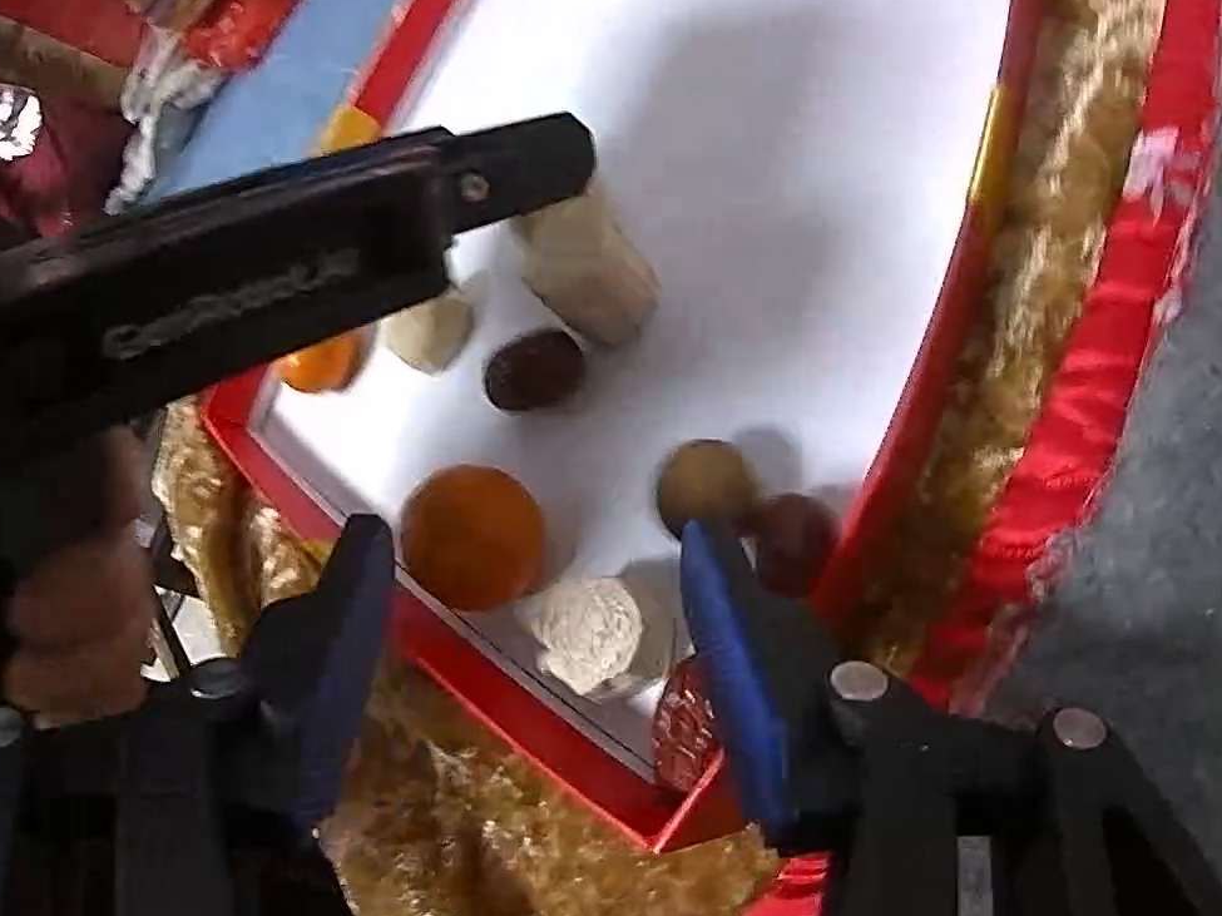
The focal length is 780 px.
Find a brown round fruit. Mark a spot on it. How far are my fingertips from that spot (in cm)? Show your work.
Where the fingertips would meet: pixel (540, 556), depth ≈ 12.9 cm
Brown round fruit: pixel (705, 479), depth ≈ 14.7 cm
Ahead = object depth - fingertip depth = 14.7 - 12.9 = 1.8 cm
Right of the fingertips ≈ 3.2 cm
Down from the fingertips ≈ -1.0 cm
Total distance = √(ahead² + right² + down²) = √(1.8² + 3.2² + (-1.0)²) = 3.8 cm
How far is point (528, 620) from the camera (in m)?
0.177
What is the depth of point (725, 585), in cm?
9.8
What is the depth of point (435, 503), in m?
0.171
